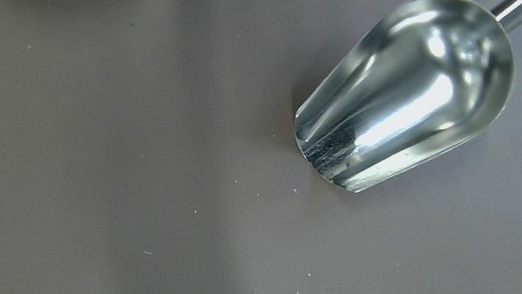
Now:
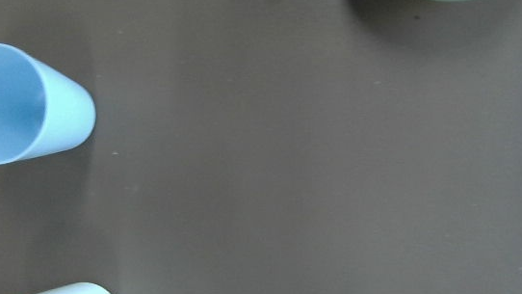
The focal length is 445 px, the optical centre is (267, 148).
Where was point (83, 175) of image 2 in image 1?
out of view
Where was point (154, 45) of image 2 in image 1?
out of view
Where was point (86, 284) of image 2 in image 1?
out of view
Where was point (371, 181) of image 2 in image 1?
[41, 149]
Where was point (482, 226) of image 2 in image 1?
[156, 175]
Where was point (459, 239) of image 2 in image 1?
[137, 192]
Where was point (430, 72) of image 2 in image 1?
[81, 28]
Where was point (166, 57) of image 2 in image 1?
out of view
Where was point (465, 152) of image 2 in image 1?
[128, 104]
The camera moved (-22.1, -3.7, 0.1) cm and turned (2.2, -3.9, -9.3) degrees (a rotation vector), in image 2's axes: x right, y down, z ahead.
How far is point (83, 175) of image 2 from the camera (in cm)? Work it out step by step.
Same point in image 1: out of view, so can't triangulate
Depth by eye ≈ 36.0 cm
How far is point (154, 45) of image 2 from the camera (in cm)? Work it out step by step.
Same point in image 1: out of view, so can't triangulate
Depth by eye ≈ 35.7 cm
